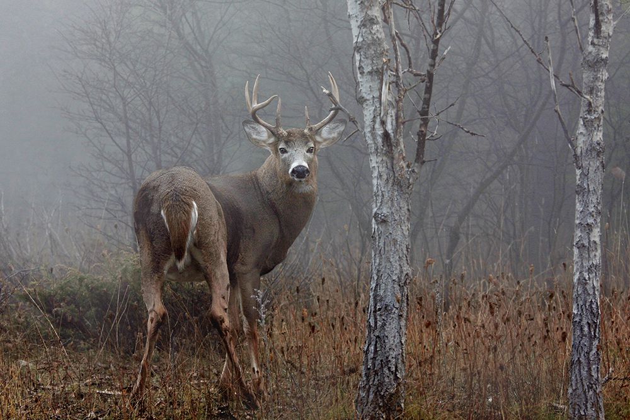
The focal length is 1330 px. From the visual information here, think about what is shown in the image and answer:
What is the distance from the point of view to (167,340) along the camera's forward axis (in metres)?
11.1

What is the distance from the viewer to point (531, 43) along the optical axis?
22406 millimetres

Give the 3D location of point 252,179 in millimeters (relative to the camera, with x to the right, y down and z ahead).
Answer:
(-494, -241, 10609)

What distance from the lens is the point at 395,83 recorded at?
679 cm

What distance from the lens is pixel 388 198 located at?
6.62 m

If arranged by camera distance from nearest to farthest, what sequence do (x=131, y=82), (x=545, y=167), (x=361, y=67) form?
(x=361, y=67)
(x=131, y=82)
(x=545, y=167)

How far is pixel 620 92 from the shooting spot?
22.7 m

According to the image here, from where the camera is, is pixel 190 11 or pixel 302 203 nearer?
pixel 302 203

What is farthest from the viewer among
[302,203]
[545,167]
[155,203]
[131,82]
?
[545,167]

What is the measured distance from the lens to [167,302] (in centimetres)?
1145

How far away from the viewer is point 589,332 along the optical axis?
689 centimetres

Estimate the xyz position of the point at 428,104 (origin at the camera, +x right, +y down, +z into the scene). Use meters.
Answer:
(0.59, -0.55, 6.95)

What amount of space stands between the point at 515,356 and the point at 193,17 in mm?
16132

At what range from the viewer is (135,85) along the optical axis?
1977 centimetres

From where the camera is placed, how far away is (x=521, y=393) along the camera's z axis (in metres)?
7.79

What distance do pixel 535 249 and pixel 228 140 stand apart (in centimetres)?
591

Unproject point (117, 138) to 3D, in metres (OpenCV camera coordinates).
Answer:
(-5.57, -2.01, 37.59)

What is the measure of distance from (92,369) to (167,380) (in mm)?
2321

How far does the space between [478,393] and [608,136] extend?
51.9 ft

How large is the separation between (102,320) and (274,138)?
2522 millimetres

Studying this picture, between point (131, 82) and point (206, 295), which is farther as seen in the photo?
point (131, 82)

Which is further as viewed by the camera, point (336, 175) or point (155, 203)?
point (336, 175)

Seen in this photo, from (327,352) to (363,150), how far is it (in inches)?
535
